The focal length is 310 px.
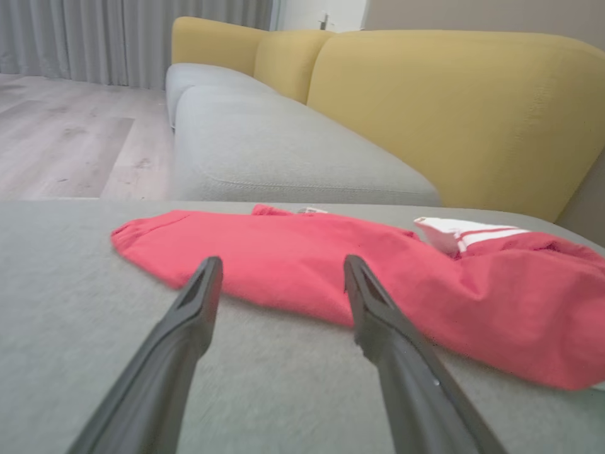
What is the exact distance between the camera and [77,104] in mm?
2060

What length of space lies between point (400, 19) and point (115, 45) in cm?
273.2

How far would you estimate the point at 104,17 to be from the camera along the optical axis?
8.792 feet

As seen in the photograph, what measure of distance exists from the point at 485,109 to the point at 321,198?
42.4 centimetres

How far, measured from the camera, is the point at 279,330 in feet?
0.61

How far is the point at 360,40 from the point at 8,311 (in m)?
1.32

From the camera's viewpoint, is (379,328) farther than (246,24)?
No

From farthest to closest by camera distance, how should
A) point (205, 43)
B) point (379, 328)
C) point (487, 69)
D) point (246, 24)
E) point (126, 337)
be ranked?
point (246, 24) → point (205, 43) → point (487, 69) → point (126, 337) → point (379, 328)

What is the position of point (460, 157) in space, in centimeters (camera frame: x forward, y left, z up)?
(74.0, -36.4, 16.0)

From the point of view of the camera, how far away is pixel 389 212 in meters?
0.43

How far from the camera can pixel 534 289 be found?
19.1 cm

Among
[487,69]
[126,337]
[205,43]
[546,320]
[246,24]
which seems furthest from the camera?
[246,24]

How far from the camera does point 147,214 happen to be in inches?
11.34

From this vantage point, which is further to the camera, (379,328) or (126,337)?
(126,337)

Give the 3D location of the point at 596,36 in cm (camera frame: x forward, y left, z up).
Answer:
(74.1, -69.2, 45.0)

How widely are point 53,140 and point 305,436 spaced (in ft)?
5.92

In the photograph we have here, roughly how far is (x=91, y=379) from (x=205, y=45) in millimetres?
2766

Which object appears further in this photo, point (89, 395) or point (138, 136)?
point (138, 136)

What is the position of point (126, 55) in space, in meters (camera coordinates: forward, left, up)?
(2.880, 1.694, 1.662)

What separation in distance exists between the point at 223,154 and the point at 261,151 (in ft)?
0.25

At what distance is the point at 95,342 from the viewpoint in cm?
15.4

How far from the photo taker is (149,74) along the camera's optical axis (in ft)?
9.89

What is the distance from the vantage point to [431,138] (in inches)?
32.30
